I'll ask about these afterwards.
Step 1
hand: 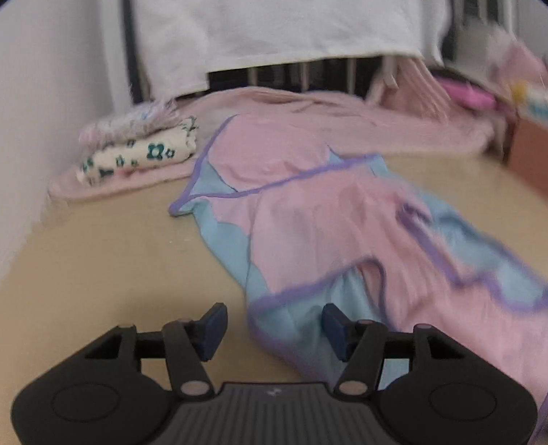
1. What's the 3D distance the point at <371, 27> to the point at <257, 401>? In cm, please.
About 68.1 cm
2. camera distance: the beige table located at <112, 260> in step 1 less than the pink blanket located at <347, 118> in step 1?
Yes
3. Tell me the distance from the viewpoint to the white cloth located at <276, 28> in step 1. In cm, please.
About 48.5 cm
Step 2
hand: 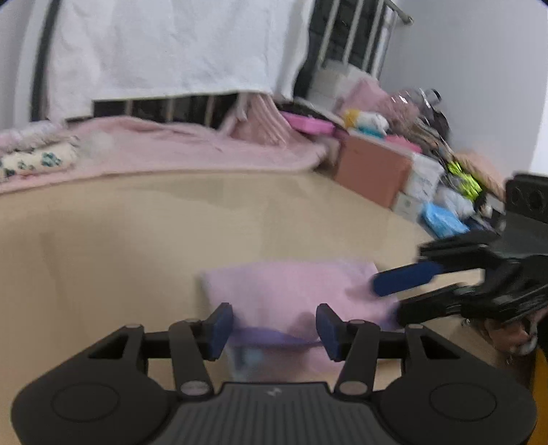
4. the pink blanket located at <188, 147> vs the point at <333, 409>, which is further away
The pink blanket located at <188, 147>
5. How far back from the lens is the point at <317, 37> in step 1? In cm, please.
About 50.2 cm
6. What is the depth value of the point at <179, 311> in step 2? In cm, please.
About 19.6 cm
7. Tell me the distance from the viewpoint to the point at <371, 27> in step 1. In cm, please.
About 46.7 cm
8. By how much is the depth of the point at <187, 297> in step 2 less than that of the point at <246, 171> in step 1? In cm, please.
13.4 cm
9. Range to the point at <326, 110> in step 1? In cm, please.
About 57.0 cm
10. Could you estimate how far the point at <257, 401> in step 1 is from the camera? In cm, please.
About 5.1 cm
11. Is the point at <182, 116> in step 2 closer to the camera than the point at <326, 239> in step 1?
No
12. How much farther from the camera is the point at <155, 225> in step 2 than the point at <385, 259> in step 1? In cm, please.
12.3 cm
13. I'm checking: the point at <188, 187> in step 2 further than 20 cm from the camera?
Yes
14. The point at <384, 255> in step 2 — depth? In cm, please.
About 36.8 cm
